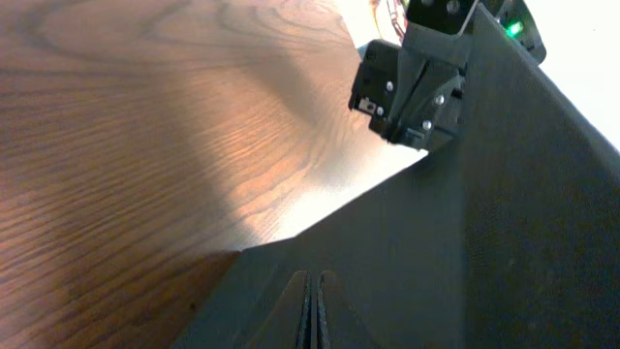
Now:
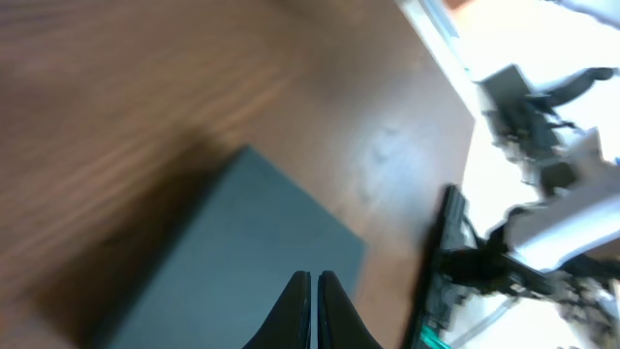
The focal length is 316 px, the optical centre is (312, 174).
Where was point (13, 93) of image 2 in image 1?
[85, 144]
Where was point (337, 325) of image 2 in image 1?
on the gripper
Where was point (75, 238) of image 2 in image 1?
[104, 313]
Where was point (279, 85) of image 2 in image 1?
[298, 175]
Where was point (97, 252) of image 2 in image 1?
[121, 332]
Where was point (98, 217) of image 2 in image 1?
[130, 290]
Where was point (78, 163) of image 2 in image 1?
[125, 227]
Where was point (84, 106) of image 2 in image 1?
[143, 167]
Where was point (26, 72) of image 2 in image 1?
[102, 125]
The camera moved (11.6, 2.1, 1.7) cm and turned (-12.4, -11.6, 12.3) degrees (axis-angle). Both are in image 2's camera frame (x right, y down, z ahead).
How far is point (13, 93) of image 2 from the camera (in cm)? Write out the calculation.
Same point in image 1: (85, 144)
Lens distortion: small
Without the rotation = (85, 144) rotated by (12.4, 11.6, -12.3) degrees = (158, 120)
Shift in x = 158 - 13 = 145 px
Pixels from centre = 158 - 312 = -154 px
Depth = (focal length * move right - pixels from centre * move ahead) / shift = (316 * 11.6 - (-154) * 1.7) / 145 = (3665.6 - (-261.8)) / 145 = 3927.4 / 145 = 27.1 cm
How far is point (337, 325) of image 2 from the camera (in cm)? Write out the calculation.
Same point in image 1: it moves with the camera, so can't triangulate
Estimated depth: about 6.2 cm
